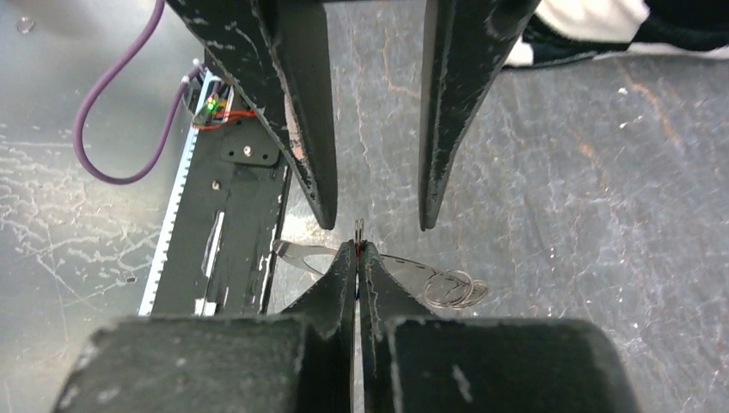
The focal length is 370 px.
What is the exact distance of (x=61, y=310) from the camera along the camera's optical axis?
0.386m

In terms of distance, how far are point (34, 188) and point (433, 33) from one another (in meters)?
0.526

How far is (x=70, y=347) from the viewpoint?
375 mm

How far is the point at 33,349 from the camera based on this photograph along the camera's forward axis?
0.375 meters

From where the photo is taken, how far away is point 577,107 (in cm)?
43.8

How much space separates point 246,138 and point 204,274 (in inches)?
6.25

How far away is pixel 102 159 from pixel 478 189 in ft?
1.436

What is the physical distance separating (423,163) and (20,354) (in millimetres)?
478

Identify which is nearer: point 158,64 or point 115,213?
point 115,213

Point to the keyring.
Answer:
(358, 229)

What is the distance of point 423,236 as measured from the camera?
0.399 meters

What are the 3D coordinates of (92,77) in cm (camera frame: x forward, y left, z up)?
(47.0, 34.5, 16.7)

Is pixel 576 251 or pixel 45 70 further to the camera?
pixel 45 70

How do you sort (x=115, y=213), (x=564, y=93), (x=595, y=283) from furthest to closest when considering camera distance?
(x=564, y=93), (x=115, y=213), (x=595, y=283)

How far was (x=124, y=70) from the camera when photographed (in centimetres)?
47.2

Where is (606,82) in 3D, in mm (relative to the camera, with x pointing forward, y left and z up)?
(447, -296, 152)

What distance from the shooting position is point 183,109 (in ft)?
1.486

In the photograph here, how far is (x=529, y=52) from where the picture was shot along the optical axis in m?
0.446
